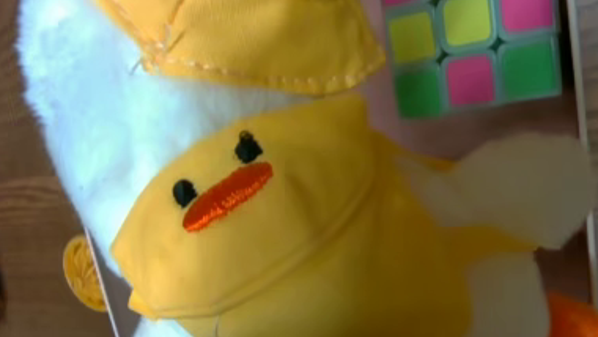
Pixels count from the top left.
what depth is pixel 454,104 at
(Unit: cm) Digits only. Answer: 16.9
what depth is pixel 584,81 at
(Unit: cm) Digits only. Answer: 19.9
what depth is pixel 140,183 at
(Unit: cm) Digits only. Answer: 7.4
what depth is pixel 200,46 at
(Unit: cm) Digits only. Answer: 7.1
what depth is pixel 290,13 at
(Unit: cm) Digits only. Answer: 7.3
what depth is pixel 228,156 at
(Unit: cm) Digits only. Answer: 6.9
